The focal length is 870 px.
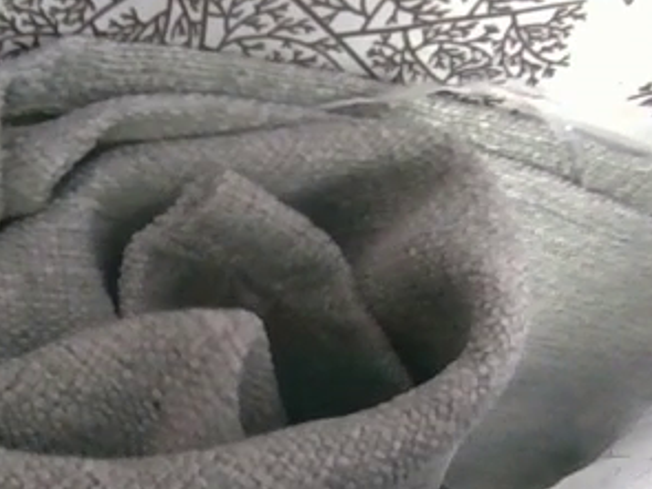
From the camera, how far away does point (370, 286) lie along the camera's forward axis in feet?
0.345

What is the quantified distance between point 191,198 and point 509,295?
0.036 m

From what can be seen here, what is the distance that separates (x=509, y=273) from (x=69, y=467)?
0.052m

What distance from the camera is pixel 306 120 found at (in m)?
0.101

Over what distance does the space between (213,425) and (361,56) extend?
4.4 centimetres

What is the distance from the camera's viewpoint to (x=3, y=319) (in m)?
0.087

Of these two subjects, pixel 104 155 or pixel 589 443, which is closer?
pixel 104 155

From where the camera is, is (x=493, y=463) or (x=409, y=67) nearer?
(x=409, y=67)

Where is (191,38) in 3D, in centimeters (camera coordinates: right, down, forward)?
(-1.4, -2.1, 9.0)

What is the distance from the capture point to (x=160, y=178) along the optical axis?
0.310 ft

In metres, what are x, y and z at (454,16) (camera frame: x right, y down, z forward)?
(0.014, -0.025, 0.101)

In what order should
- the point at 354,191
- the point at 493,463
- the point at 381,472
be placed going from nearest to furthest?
the point at 381,472 → the point at 354,191 → the point at 493,463

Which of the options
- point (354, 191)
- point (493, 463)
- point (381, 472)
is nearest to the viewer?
point (381, 472)

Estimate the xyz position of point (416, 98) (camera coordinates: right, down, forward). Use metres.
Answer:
(0.011, -0.017, 0.108)

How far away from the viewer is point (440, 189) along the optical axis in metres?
0.105

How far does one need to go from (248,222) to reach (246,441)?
0.025m

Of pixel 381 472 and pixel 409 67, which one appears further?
pixel 409 67

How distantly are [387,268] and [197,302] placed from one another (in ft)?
0.074

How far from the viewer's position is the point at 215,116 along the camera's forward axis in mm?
95

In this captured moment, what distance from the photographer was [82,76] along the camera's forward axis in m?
0.086

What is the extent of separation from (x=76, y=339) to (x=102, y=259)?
12 mm

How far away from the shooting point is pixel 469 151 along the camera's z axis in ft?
0.351

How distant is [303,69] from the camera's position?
0.321 feet
